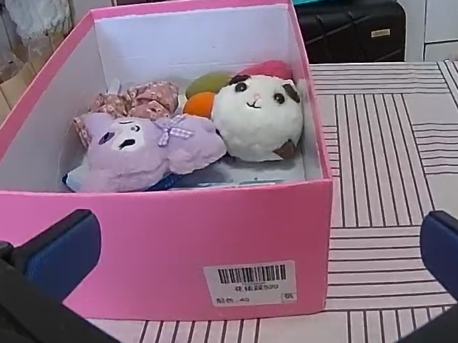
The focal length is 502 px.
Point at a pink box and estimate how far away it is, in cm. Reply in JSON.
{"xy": [146, 255], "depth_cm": 25.2}
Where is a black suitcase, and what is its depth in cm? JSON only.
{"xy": [353, 28], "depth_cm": 108.6}
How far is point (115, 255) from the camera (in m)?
0.252
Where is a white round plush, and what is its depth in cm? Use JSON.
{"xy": [259, 118], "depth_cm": 37.3}
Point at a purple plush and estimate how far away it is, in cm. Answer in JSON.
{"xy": [146, 148], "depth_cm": 34.3}
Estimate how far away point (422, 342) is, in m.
0.062
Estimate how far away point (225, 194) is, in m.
0.231
